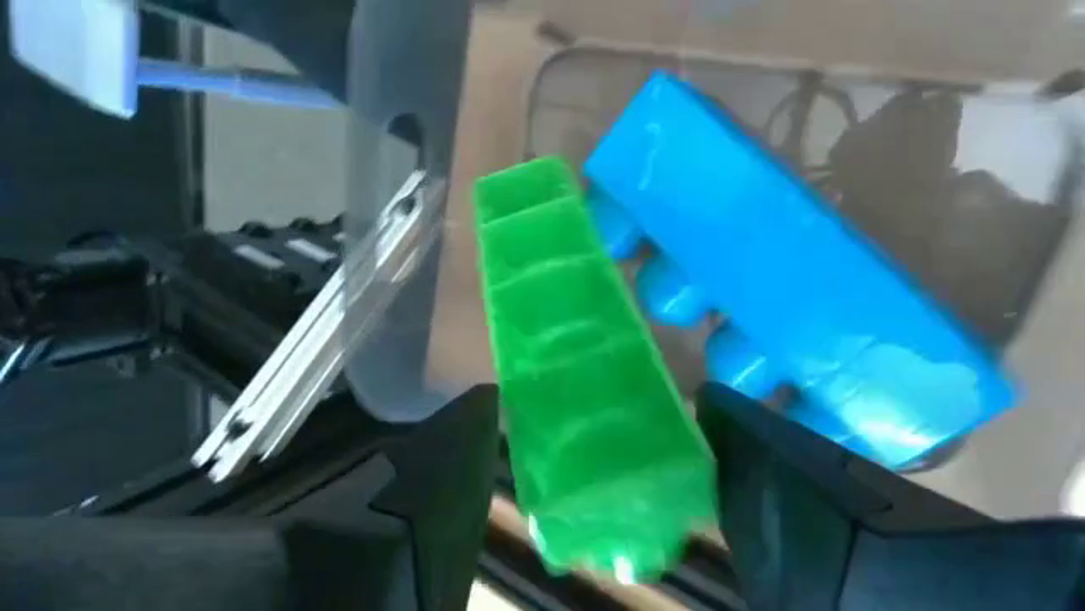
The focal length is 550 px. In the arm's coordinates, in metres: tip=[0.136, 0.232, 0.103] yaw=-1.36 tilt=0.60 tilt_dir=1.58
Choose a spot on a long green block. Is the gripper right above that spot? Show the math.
Long green block: pixel (585, 391)
Spot straight below the gripper: (599, 403)
Gap right in the image: about 0.001 m
Gap up in the image: about 0.006 m
Image right, in the arm's axes = (cos(yaw), sin(yaw)) = (cos(-1.36), sin(-1.36)) = (0.209, -0.978)
Image up, in the arm's axes = (-sin(yaw), cos(yaw)) = (0.978, 0.209)
Move = gap right * image right + gap up * image up = 0.001 * (0.209, -0.978) + 0.006 * (0.978, 0.209) = (0.006, 0.000) m
Target = tip + move = (0.136, 0.232) + (0.006, 0.000) = (0.142, 0.232) m
Length of the move = sqrt(0.006^2 + 0.000^2) = 0.006 m
Lined up (within 0.02 m)? 0.006 < 0.02, so yes
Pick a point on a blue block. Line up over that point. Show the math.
Blue block: pixel (797, 341)
Spot straight below the gripper: (599, 403)
Gap right in the image: about 0.025 m
Gap up in the image: about 0.000 m
Image right, in the arm's axes = (cos(yaw), sin(yaw)) = (cos(-1.36), sin(-1.36)) = (0.209, -0.978)
Image up, in the arm's axes = (-sin(yaw), cos(yaw)) = (0.978, 0.209)
Move = gap right * image right + gap up * image up = 0.025 * (0.209, -0.978) + 0.000 * (0.978, 0.209) = (0.005, -0.024) m
Target = tip + move = (0.136, 0.232) + (0.005, -0.024) = (0.141, 0.208) m
Length of the move = sqrt(0.005^2 + (-0.024)^2) = 0.025 m
Lined up to begin with (within 0.02 m)? 0.025 >= 0.02, so no
